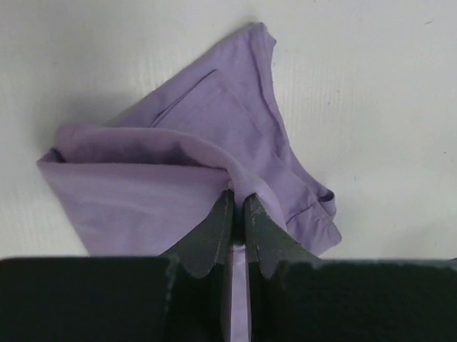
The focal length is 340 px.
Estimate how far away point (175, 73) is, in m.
0.288
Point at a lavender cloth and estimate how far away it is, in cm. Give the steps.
Pixel: (198, 111)
Endpoints: (86, 246), (286, 138)
Size in pixels = sqrt((286 - 86)**2 + (246 - 138)**2) = 227 px
Real size ~ 20.4 cm
Distance from the camera = focal length * real size / size in pixels = 340 * 20.4 / 227 = 30.6 cm
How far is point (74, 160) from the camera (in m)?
0.260
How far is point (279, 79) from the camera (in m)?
0.324
